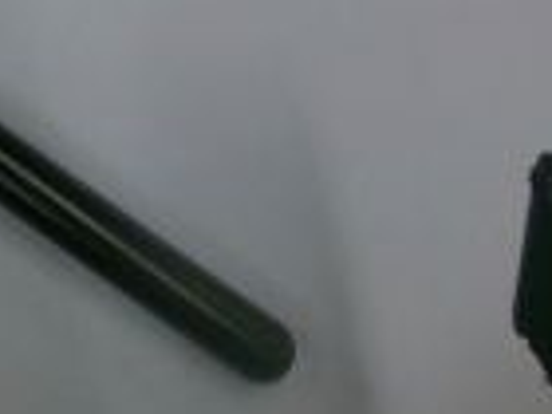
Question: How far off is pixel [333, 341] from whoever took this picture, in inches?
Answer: 6.4 in

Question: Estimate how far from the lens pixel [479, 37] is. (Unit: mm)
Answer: 169 mm

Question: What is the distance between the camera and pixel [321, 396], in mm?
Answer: 162 mm

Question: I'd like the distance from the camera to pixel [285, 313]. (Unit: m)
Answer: 0.161 m

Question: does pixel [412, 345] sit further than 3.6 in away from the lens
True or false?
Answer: true

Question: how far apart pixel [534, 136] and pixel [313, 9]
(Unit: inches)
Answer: 1.9 in

